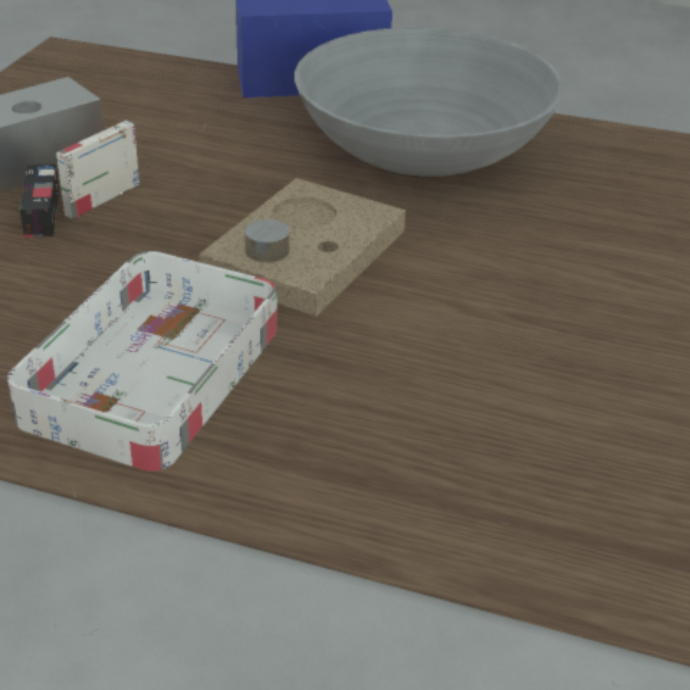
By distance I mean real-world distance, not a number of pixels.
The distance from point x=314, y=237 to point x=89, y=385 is 0.156 meters.
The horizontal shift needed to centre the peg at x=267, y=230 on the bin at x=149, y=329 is 0.102 meters.
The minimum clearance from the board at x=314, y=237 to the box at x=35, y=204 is 0.094 meters.
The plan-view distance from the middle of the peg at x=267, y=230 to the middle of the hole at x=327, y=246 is 0.033 meters.
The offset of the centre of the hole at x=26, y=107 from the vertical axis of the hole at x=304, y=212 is 0.183 meters.
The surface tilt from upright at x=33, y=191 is 90°.
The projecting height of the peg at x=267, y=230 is 0.012 meters.
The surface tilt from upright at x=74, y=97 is 89°.
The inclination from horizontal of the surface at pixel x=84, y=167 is 90°.
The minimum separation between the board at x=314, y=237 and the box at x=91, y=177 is 0.090 meters.
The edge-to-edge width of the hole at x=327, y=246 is 0.011 meters.
